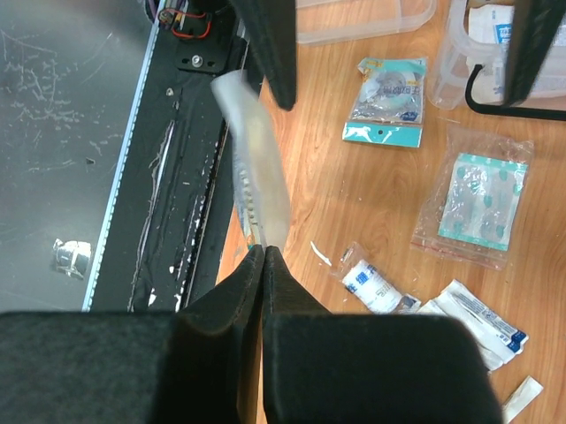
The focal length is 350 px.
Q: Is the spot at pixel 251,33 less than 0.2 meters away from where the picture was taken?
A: yes
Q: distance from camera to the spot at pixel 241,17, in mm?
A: 117 millimeters
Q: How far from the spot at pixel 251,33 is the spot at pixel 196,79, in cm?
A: 33.4 centimeters
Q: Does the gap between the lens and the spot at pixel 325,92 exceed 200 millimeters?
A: yes
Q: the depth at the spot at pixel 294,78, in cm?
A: 14.1 centimeters
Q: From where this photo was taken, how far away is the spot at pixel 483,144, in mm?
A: 348 millimeters
